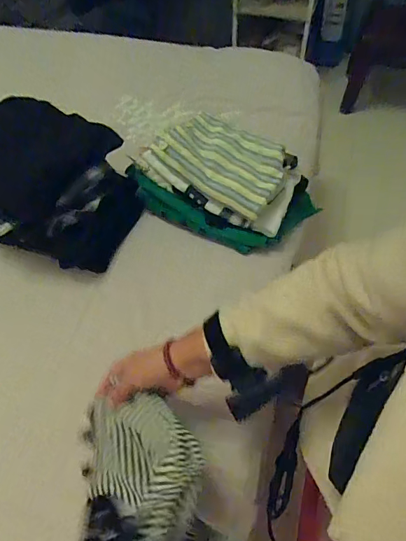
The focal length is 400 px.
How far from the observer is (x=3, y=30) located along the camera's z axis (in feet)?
3.657

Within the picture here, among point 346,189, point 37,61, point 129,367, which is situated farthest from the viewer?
point 346,189

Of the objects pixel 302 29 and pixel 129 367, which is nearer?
pixel 129 367

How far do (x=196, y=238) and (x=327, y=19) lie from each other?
1.796 m

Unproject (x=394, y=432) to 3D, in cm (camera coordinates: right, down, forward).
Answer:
(11.7, 9.9, 24.5)

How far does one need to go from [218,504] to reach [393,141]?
1.349 metres

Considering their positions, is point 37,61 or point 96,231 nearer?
point 96,231

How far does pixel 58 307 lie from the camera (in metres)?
0.683

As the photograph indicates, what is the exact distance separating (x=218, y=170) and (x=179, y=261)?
170 millimetres

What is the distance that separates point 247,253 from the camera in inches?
28.02

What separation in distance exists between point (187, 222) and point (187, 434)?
39.3cm

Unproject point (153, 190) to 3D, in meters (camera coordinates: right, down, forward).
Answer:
(-0.090, -0.147, 0.730)

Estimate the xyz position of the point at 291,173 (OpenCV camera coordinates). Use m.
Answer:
(0.156, -0.172, 0.704)

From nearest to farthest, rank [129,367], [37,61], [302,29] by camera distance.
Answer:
[129,367] → [37,61] → [302,29]

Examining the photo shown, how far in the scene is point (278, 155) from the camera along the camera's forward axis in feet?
2.170

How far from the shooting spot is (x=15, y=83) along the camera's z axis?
1190 millimetres

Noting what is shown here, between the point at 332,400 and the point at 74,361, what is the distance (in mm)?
403

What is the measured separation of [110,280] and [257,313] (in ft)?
1.170

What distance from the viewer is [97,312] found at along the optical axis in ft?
2.228

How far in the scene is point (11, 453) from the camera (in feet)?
1.972

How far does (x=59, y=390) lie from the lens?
64.3 cm

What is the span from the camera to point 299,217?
2.480 feet

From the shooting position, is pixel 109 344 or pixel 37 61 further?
pixel 37 61
